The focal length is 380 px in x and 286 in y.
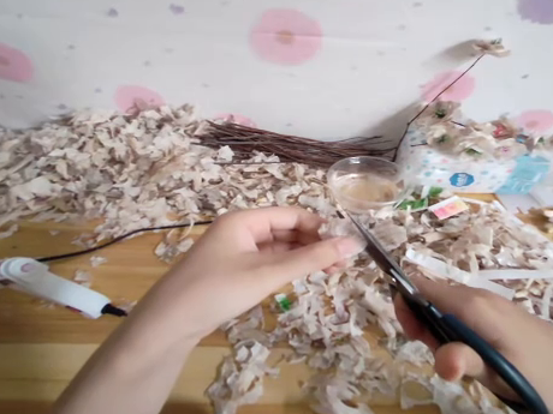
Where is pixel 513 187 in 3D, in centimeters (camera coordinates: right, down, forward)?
(35.3, -3.7, 53.0)

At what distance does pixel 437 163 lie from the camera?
0.497 meters

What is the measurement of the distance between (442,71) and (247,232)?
0.442 m

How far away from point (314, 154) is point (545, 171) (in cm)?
33.2

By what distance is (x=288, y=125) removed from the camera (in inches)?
23.18

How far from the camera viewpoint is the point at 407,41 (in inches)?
17.15

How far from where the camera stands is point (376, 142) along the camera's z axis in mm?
602

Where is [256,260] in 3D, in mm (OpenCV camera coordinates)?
(-9, 34, 196)

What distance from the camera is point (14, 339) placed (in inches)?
15.98

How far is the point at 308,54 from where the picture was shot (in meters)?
0.462

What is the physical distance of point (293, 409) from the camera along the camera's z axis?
361mm

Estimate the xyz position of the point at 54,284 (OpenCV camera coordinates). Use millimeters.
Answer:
(-198, 89, 389)

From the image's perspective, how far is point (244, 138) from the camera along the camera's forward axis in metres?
0.548

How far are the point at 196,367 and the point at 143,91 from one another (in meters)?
0.456

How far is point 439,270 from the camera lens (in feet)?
1.366

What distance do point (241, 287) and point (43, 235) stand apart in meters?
0.401

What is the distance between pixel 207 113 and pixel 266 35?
0.185m
